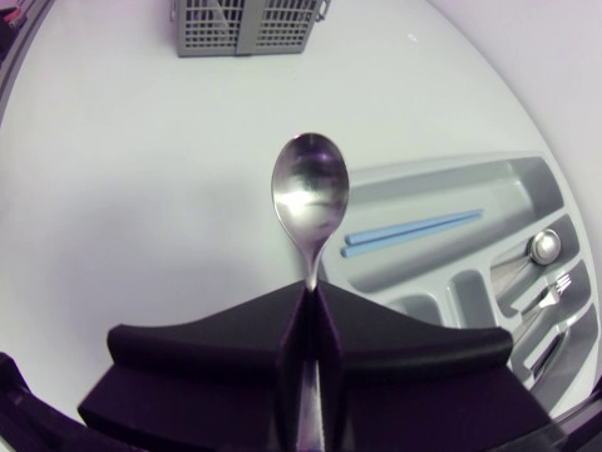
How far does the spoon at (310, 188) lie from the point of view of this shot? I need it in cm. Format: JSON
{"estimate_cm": 9.7}
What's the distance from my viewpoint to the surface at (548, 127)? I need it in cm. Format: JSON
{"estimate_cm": 41.7}
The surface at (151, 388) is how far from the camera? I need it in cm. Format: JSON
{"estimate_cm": 3.6}
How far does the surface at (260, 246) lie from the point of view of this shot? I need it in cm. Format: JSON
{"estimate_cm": 19.9}
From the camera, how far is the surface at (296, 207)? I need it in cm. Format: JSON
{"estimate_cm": 9.8}
